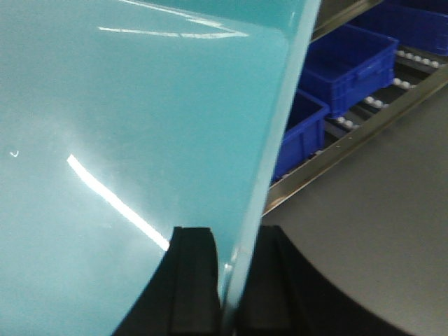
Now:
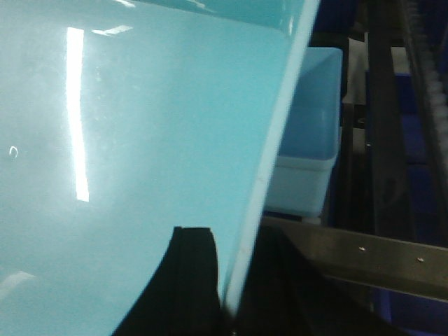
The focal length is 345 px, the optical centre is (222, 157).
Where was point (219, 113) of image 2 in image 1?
[219, 112]
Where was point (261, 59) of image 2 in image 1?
[261, 58]
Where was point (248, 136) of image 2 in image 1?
[249, 136]
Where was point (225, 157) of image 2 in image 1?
[225, 157]
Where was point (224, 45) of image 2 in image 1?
[224, 45]
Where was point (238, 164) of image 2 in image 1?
[238, 164]
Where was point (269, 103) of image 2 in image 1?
[270, 103]
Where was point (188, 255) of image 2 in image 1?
on the gripper
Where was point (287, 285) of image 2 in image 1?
on the gripper
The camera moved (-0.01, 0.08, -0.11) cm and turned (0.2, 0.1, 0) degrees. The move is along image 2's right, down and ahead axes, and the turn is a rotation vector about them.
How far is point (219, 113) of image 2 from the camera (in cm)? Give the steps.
Same point in image 1: (219, 112)
Lens distortion: small
With the camera's turn undone = (219, 112) rotated by (-0.2, -0.1, 0) degrees = (218, 113)
Parallax in x = 218 - 219 = -1 px, too small to triangulate
Depth by eye ≈ 21.0 cm
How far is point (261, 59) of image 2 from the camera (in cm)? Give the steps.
Same point in image 1: (261, 58)
Lens distortion: small
With the camera's turn undone = (261, 58) rotated by (-0.2, -0.1, 0) degrees = (260, 59)
Parallax in x = 260 - 261 = -1 px, too small to triangulate
Depth by eye ≈ 21.1 cm
